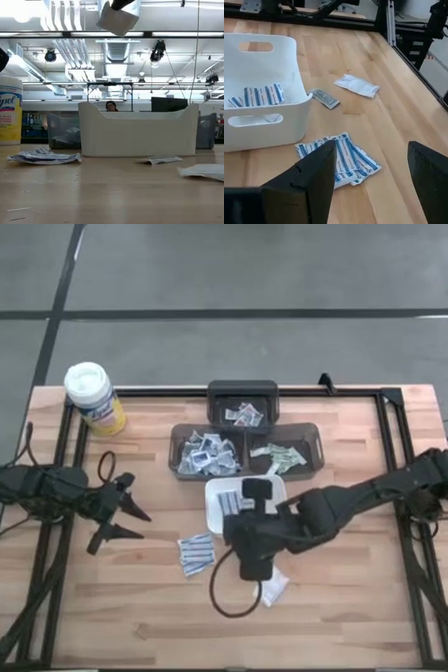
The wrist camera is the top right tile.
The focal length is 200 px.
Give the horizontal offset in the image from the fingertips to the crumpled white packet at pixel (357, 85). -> Left by 0.8 centimeters.
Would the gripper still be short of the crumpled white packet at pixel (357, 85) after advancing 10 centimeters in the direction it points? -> Yes.
